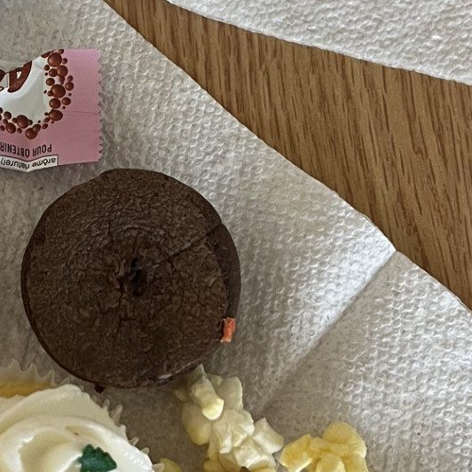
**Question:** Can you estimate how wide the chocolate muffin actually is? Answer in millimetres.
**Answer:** Around 47mm.

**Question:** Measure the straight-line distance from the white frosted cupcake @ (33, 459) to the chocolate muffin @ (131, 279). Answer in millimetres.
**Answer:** Around 46mm.

